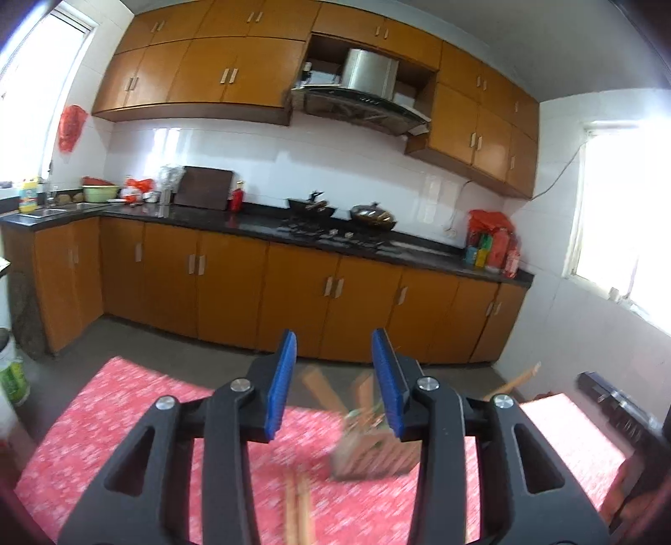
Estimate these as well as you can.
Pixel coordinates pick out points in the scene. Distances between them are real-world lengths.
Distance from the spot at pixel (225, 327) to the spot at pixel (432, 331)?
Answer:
approx. 1.29m
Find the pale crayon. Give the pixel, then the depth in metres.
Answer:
I can't find the pale crayon in this picture.
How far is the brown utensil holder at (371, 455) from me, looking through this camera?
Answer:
approx. 0.25m
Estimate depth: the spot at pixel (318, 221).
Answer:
approx. 1.52m
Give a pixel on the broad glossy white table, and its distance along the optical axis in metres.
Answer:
I'd need a view that shows the broad glossy white table, and this one doesn't.
